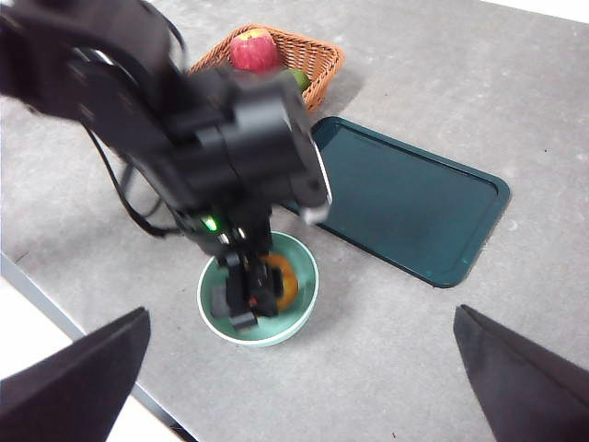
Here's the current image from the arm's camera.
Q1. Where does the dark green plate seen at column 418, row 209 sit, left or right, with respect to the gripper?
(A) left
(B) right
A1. (B)

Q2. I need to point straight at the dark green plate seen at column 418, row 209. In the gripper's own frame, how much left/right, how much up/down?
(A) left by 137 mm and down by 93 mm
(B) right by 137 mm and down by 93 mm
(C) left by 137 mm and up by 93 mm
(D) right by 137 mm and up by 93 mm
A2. (B)

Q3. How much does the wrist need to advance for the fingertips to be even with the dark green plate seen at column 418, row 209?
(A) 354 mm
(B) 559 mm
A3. (A)

